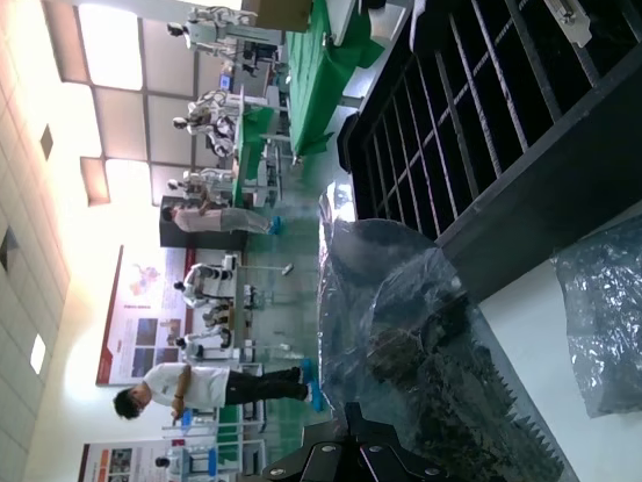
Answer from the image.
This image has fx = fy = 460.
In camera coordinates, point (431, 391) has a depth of 18.8 centimetres.
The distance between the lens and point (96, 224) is 816.7 centimetres.
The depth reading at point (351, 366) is 18.5 centimetres.
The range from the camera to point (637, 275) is 32.8 centimetres.
